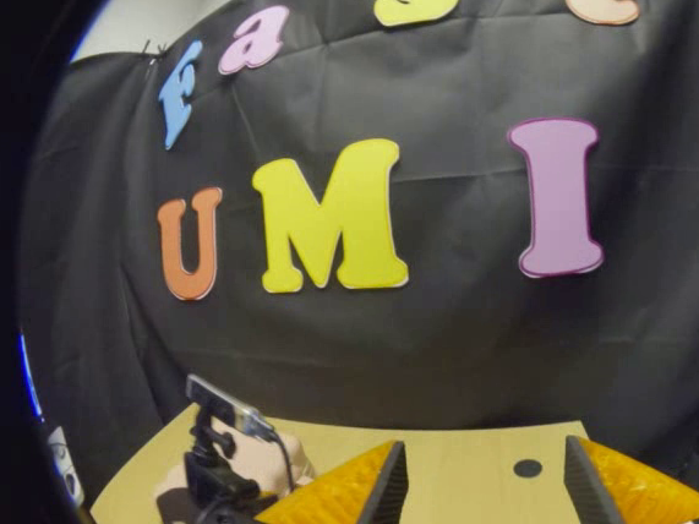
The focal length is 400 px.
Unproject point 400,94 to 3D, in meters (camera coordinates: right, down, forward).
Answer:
(0.077, -0.379, 0.741)

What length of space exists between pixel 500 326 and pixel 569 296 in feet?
0.508

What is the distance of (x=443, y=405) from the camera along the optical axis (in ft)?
2.657

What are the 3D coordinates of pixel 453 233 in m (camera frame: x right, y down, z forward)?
(0.195, -0.065, 0.744)

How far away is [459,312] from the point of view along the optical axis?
29.81 inches

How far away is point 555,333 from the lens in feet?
2.322

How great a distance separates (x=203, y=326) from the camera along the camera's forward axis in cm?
102.6

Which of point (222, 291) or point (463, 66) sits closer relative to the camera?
point (463, 66)

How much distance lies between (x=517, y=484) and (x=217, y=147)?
3.519ft

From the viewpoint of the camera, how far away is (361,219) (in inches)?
31.64

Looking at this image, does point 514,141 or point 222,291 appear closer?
point 514,141

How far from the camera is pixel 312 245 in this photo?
852 millimetres

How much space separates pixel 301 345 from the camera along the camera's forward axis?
0.899 meters

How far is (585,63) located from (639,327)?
0.633 m

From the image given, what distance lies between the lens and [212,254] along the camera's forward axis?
0.975 m

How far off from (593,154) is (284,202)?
2.064 feet

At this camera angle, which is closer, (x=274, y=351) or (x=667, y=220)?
(x=667, y=220)

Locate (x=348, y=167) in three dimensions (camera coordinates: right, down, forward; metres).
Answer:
(-0.011, -0.216, 0.798)

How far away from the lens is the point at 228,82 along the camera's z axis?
91.4 centimetres

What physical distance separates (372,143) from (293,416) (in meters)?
0.743

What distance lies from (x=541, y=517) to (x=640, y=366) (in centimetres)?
43.0
